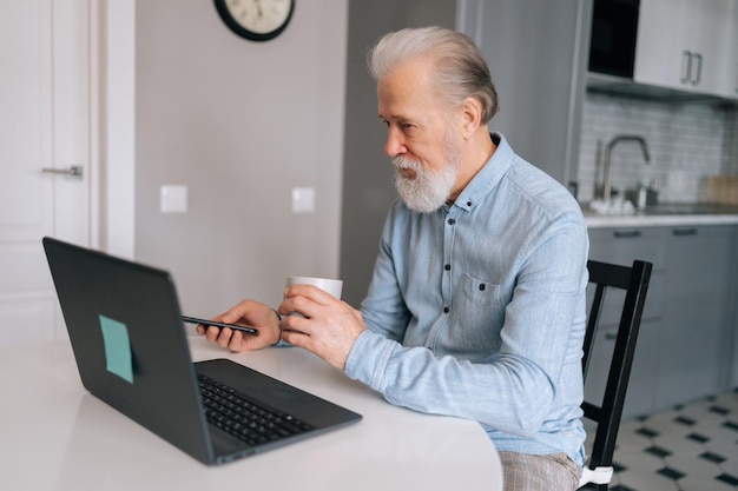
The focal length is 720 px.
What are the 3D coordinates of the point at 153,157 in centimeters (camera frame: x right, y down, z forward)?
(-80, -33, 267)

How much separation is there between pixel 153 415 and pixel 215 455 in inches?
4.6

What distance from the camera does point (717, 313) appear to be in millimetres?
3693

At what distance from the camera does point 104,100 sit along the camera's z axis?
8.37ft

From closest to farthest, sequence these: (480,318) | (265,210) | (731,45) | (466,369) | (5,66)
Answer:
(466,369) → (480,318) → (5,66) → (265,210) → (731,45)

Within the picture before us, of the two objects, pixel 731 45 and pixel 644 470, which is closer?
pixel 644 470

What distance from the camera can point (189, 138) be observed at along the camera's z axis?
9.02 feet

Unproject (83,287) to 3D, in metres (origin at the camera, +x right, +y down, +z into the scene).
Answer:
(-0.37, 0.06, 0.94)

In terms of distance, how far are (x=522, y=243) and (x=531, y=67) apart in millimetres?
1896

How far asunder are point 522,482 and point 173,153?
197cm

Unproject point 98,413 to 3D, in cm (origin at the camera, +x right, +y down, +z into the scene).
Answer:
(-38, 24, 102)

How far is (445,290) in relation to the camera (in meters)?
1.46

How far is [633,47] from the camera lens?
343cm

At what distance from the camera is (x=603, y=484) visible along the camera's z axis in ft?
4.64

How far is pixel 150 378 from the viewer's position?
0.89 meters

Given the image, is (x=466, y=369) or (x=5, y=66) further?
(x=5, y=66)

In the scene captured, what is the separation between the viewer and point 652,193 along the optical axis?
401 cm

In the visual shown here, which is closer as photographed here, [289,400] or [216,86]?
[289,400]

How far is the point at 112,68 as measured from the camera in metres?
2.52

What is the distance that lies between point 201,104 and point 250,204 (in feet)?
1.48

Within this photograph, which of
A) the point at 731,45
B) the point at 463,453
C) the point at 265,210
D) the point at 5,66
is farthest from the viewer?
the point at 731,45

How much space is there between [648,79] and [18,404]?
10.8 feet

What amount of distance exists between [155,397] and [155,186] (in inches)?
74.9
